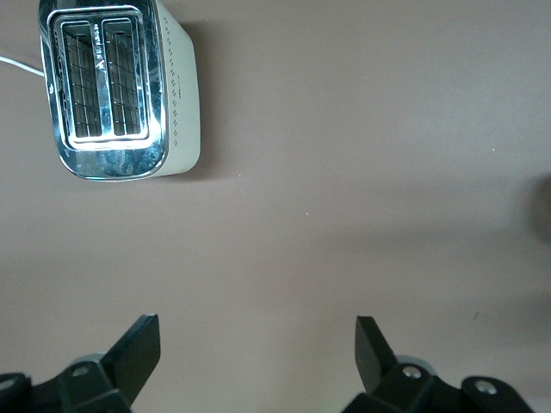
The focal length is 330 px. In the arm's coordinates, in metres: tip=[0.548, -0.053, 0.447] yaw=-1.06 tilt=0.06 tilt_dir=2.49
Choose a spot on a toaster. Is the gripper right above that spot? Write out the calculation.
Toaster: pixel (119, 56)
Going straight down, the gripper lands at: (285, 217)
Error right in the picture ~ -0.215 m
Error up in the picture ~ 0.240 m
Picture right, in the arm's axes = (cos(yaw), sin(yaw)) = (cos(-1.06), sin(-1.06)) = (0.489, -0.872)
Picture up, in the arm's axes = (-sin(yaw), cos(yaw)) = (0.872, 0.489)
Move = error right * picture right + error up * picture up = -0.215 * (0.489, -0.872) + 0.240 * (0.872, 0.489) = (0.104, 0.305) m
Target = tip + move = (0.548, -0.053) + (0.104, 0.305) = (0.652, 0.252) m
Distance to move = sqrt(0.104**2 + 0.305**2) = 0.322 m
Lined up (within 0.02 m)? 0.322 >= 0.02, so no
